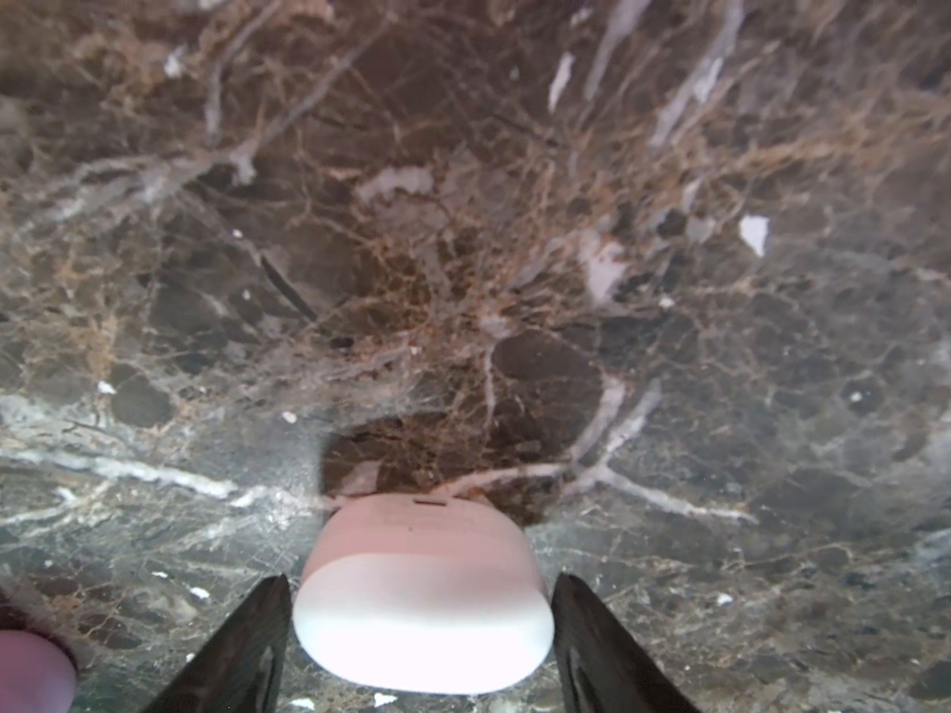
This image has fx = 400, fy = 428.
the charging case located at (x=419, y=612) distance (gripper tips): 0.3 in
